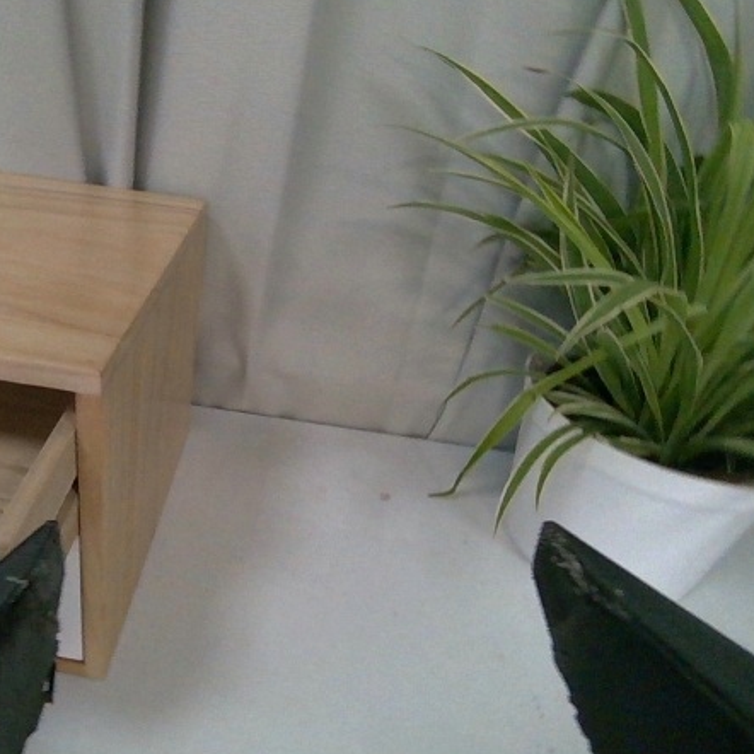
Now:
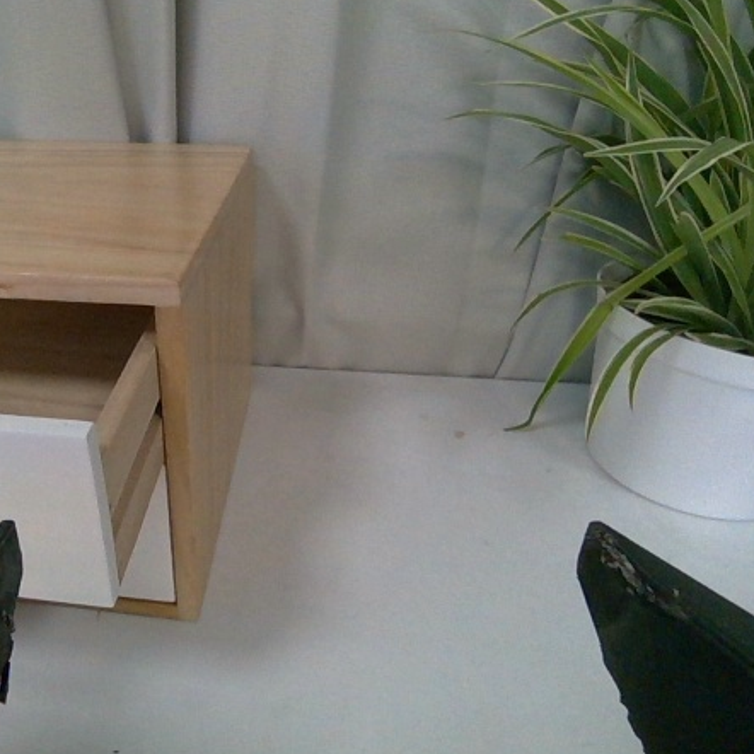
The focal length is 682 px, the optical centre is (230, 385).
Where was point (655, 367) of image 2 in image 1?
[568, 463]
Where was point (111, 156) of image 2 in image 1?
[64, 198]
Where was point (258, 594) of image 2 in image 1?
[167, 654]
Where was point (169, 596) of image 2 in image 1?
[78, 655]
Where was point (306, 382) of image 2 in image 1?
[243, 428]
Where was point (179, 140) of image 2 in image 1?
[135, 186]
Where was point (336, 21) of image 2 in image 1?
[299, 90]
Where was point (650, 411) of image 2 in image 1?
[561, 499]
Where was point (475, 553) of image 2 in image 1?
[383, 624]
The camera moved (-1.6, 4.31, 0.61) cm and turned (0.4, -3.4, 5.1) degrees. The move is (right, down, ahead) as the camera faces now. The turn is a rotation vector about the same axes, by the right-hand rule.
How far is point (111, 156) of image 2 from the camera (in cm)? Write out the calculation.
Same point in image 1: (64, 198)
Lens distortion: small
Corrected for the turn = (64, 198) rotated by (-0.4, 3.4, -5.1) degrees = (91, 219)
Shift in y = 219 - 156 = 63 px
Pixels from centre = 219 - 385 = -166 px
Depth = (focal length · move down - pixels from centre · move ahead) / shift = (682 · 4.31 - (-166) · 0.61) / 63 = (2939.42 - (-101.26)) / 63 = 3040.68 / 63 = 48.3 cm
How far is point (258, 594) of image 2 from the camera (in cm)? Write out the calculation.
Same point in image 1: (167, 654)
Lens distortion: small
Corrected for the turn = (167, 654) rotated by (-0.4, 3.4, -5.1) degrees = (232, 662)
Shift in y = 662 - 594 = 68 px
Pixels from centre = 662 - 385 = 277 px
Depth = (focal length · move down - pixels from centre · move ahead) / shift = (682 · 4.31 - 277 · 0.61) / 68 = (2939.42 - 168.97) / 68 = 2770.45 / 68 = 40.7 cm
